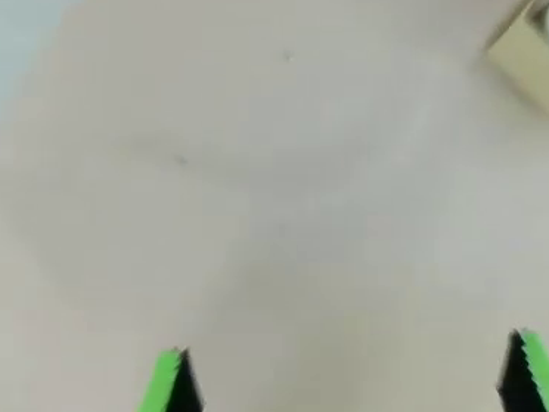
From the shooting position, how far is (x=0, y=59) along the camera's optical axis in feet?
4.336

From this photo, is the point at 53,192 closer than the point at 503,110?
No

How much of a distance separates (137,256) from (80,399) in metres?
0.142

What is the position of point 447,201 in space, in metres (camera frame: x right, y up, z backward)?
(0.135, 0.004, -0.403)

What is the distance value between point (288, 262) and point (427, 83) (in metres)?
0.178

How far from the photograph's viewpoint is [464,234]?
40.2 centimetres

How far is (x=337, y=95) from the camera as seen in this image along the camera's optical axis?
0.410 m

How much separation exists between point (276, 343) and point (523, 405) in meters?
0.313

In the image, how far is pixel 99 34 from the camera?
0.427 metres

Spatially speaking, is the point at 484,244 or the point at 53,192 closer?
the point at 484,244

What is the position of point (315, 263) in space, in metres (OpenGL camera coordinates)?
(0.031, -0.044, -0.412)

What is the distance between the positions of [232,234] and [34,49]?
1.173 metres

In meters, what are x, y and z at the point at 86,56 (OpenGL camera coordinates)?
(-0.162, 0.127, -0.428)

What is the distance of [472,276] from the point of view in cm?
40.1

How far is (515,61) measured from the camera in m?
0.372

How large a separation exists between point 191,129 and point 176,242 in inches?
3.57

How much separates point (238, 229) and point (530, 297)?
0.797 feet

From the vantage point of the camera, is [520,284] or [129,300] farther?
[129,300]

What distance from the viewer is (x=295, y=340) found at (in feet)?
1.358

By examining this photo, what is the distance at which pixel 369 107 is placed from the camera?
408 millimetres

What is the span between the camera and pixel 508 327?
399mm
